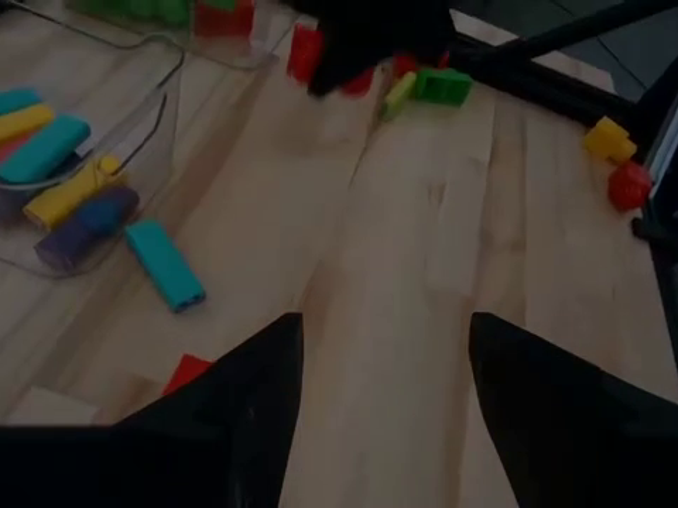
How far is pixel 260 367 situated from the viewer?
7.6cm

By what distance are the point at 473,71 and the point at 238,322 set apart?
476 millimetres

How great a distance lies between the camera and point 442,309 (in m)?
0.380

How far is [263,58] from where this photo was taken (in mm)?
526

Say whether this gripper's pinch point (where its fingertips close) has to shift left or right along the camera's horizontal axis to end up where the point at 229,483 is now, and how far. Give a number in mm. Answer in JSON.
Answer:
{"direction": "left", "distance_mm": 27}

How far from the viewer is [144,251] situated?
13.00 inches

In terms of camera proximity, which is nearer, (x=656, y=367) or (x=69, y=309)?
(x=69, y=309)

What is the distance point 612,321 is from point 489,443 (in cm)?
19.1

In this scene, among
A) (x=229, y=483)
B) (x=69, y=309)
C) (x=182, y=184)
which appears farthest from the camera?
(x=182, y=184)

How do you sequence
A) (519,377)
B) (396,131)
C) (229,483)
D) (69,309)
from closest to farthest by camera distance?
(229,483)
(519,377)
(69,309)
(396,131)

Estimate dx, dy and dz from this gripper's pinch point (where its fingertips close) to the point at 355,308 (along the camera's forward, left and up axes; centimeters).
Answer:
(25.1, 0.0, -2.3)

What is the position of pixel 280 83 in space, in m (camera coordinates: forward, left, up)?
(0.506, 0.064, 0.187)

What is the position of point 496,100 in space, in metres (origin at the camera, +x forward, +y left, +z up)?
(0.596, -0.208, 0.202)

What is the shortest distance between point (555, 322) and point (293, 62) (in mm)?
309

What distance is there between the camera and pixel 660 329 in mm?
426

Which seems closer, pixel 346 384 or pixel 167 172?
pixel 346 384

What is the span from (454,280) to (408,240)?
54mm

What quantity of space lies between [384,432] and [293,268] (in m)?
0.142

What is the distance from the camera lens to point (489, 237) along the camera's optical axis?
0.443m

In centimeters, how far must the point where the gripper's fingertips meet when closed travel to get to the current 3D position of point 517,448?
3.7

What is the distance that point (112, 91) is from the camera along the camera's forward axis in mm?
437

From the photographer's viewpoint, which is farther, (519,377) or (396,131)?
(396,131)

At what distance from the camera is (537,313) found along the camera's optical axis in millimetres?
401

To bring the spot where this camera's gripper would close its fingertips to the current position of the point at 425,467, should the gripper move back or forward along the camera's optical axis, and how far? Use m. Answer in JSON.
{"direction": "forward", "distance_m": 0.192}

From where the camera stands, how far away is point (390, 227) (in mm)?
420

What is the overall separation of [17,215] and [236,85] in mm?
247

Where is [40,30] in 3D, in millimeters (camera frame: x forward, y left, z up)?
(462, 298, 224)
